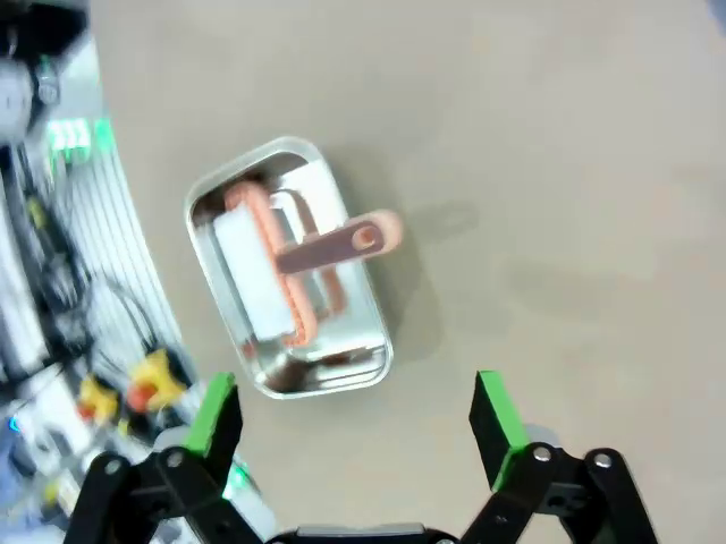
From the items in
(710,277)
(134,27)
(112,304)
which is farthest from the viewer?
(112,304)

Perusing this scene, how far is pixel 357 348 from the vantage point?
341mm

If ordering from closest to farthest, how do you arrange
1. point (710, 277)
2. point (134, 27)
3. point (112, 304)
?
1. point (710, 277)
2. point (134, 27)
3. point (112, 304)

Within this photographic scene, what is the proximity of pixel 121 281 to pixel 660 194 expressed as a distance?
0.74 metres

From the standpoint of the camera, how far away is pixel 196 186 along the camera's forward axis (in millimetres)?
294

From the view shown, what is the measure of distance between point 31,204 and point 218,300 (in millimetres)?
637

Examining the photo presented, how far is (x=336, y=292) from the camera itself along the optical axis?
0.34 meters

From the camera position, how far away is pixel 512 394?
318 mm

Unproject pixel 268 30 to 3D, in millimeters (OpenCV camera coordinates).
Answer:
(-84, -215, 304)

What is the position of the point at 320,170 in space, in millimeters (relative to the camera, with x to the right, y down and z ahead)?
(-30, -72, 265)

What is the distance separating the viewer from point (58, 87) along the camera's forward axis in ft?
1.49

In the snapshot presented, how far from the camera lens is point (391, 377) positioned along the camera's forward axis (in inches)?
13.69

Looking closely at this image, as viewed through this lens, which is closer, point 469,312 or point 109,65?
point 469,312

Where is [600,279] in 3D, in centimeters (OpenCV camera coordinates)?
(17.8, 0.1, 27.6)

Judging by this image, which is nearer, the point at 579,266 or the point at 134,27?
the point at 579,266

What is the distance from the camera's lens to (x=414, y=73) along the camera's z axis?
28.2cm

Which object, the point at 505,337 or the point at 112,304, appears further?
the point at 112,304

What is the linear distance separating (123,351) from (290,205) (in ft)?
1.79

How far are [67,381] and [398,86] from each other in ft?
2.91

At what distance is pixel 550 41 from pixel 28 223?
94.9cm

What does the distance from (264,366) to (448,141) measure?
9.08 inches

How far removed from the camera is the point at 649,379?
0.912 ft

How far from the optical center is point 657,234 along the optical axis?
0.833 ft
